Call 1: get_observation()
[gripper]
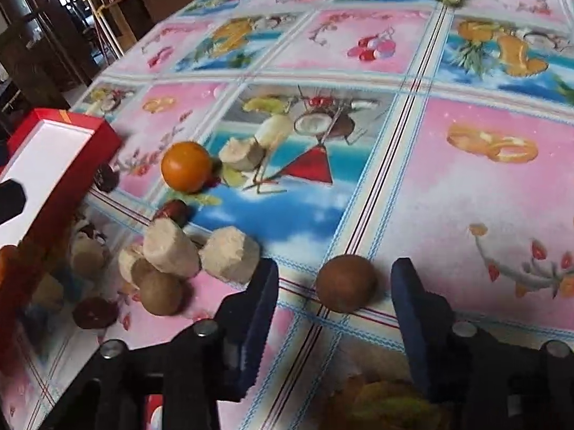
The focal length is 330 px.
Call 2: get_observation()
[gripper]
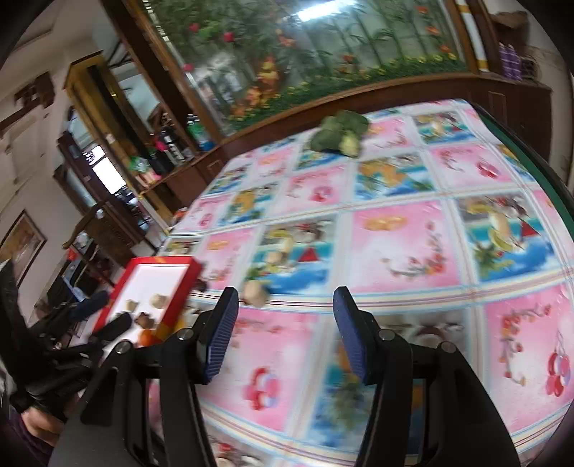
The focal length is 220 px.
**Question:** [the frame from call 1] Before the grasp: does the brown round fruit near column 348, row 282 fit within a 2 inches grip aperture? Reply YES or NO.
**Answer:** YES

